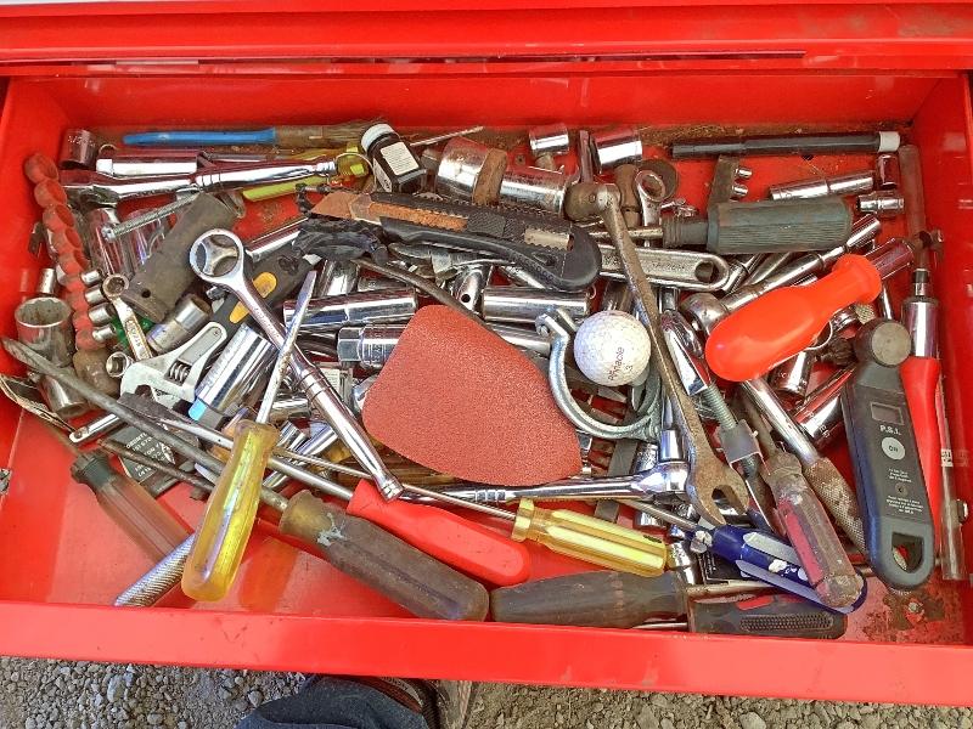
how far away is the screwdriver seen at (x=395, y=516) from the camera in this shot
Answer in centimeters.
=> 68.9 centimeters
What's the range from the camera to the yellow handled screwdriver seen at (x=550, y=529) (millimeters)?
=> 693 millimeters
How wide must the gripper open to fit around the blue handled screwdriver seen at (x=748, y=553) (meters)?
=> 0.025 meters
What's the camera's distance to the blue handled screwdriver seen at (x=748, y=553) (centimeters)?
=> 67.4 centimeters
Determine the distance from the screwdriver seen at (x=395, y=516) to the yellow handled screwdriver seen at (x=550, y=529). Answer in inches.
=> 3.5 inches
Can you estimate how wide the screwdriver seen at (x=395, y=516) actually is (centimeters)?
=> 2.6 centimeters
